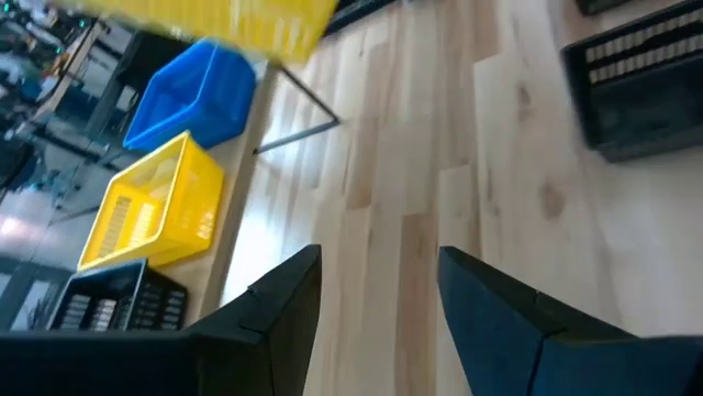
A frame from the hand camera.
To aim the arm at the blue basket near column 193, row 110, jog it 172 millimetres left and 20 millimetres up.
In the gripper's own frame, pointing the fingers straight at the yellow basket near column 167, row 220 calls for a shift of 173 millimetres left and 65 millimetres down.
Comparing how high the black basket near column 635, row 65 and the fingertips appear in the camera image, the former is higher.
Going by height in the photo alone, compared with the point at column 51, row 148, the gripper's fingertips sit lower.
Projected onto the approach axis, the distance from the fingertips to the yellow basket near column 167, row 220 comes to 187 millimetres.
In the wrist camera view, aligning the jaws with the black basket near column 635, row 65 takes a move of 245 millimetres right and 62 millimetres up.
